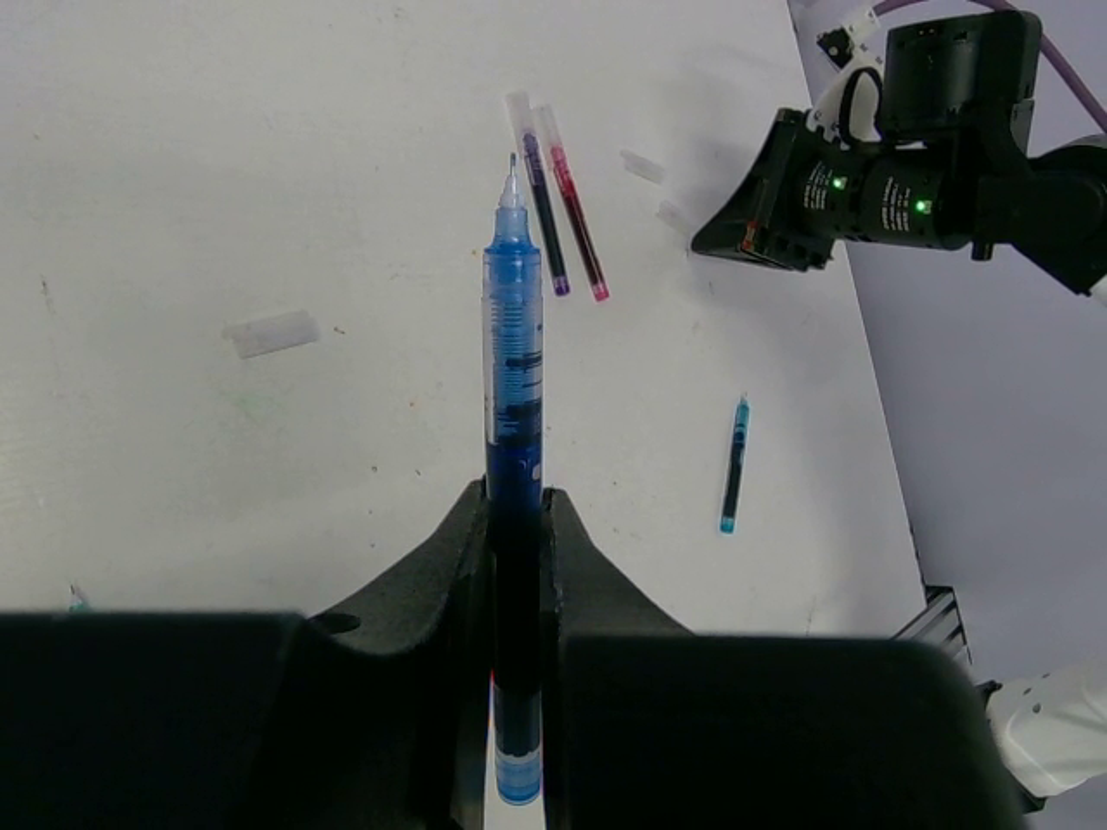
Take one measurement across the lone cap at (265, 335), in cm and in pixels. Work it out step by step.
Real size: about 4.3 cm
Endpoints: (231, 344), (317, 323)
Size in pixels = sqrt((317 - 231)^2 + (344 - 323)^2) = 89 px
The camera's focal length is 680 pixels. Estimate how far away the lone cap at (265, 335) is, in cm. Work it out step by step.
Depth = focal length * real size / size in pixels = 680 * 4.3 / 89 = 32.9 cm
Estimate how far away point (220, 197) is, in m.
0.330
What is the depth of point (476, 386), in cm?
41.0
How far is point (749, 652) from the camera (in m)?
0.034
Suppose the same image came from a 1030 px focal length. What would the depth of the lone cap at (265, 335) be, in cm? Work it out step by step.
Depth = focal length * real size / size in pixels = 1030 * 4.3 / 89 = 49.8 cm
